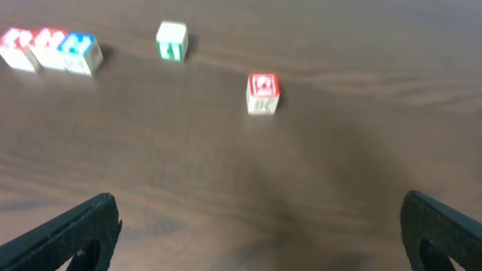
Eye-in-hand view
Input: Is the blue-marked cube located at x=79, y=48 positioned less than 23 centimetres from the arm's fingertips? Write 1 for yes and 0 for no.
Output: 0
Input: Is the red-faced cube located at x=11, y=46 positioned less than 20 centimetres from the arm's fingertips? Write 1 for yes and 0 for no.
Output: 0
